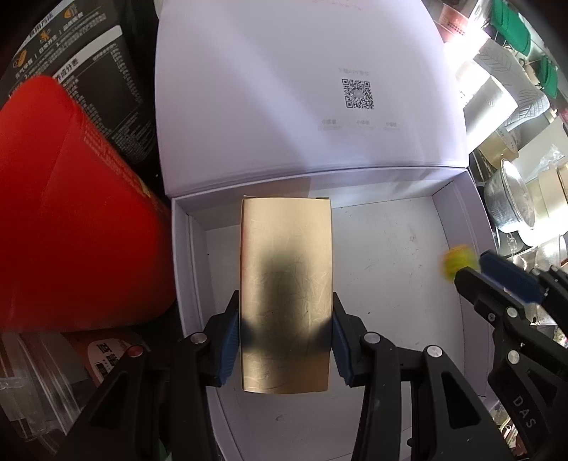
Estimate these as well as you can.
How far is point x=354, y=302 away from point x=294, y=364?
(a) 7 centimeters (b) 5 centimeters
a
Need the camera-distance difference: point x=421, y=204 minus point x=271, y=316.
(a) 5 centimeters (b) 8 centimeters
b
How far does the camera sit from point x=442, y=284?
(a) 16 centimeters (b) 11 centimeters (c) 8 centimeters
a
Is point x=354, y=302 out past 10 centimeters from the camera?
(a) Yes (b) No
a
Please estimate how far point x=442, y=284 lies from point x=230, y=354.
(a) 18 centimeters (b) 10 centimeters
a
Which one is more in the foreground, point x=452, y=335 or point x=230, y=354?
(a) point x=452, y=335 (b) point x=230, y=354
b
